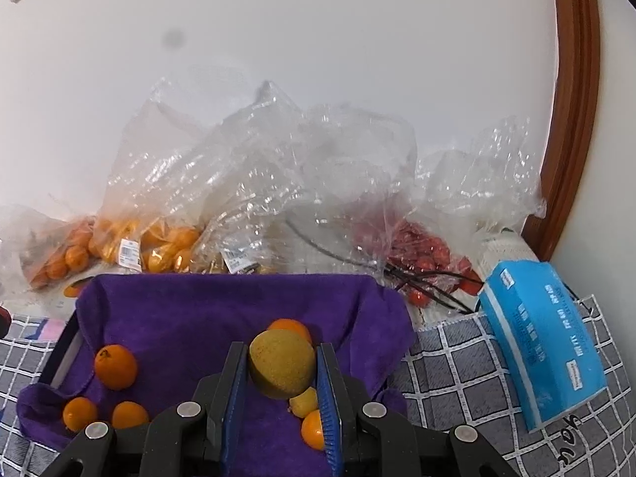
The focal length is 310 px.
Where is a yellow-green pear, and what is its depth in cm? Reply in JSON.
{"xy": [282, 370], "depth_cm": 10.6}
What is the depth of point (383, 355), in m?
0.23
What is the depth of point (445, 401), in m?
0.22
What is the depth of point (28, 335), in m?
0.31
